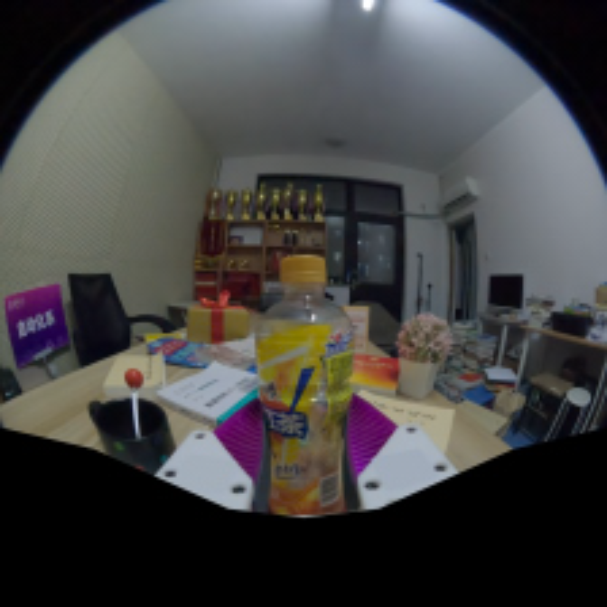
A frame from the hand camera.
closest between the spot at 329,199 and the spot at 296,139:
The spot at 296,139
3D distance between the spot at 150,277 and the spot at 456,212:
4.20 m
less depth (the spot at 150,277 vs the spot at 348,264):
The spot at 150,277
